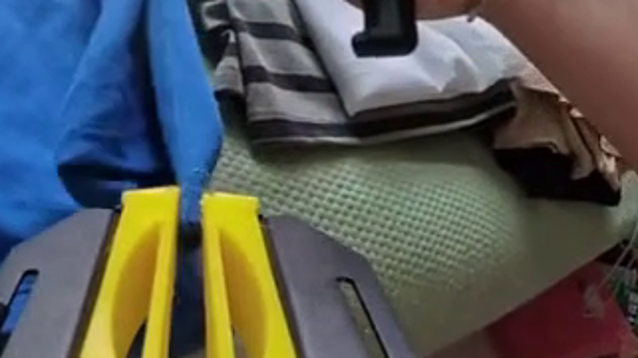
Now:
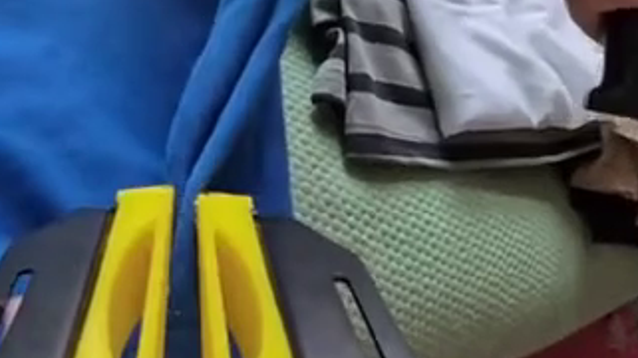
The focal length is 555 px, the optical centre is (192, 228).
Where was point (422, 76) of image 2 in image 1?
[319, 64]
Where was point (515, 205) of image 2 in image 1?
[437, 171]
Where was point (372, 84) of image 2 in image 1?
[269, 75]
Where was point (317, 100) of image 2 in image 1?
[218, 95]
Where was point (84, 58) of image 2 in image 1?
out of view
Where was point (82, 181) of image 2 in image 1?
out of view
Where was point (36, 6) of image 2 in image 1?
out of view
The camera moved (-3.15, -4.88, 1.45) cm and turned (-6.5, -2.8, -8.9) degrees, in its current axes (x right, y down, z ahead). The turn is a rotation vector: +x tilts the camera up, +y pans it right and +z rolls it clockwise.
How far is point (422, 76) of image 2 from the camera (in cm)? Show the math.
Same point in image 1: (319, 64)
Lens distortion: too large to triangulate
Depth ≈ 42.7 cm
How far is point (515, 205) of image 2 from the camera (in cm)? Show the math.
Same point in image 1: (437, 171)
Lens distortion: too large to triangulate
Depth ≈ 46.6 cm
